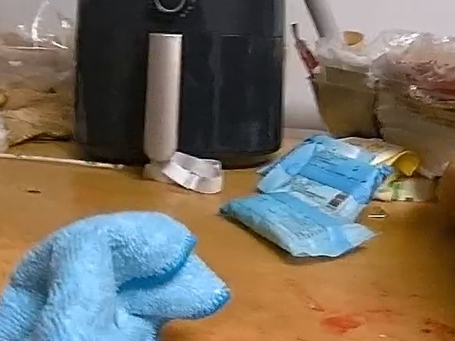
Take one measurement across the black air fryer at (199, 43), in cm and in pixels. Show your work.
Physical size ~ 25.2 cm
Edge pixels: (76, 40), (283, 46)
Size in pixels = sqrt((283 - 76)**2 + (46 - 40)**2) = 207 px
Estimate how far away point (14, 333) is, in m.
0.259
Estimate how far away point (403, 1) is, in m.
0.985
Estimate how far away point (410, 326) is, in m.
0.323
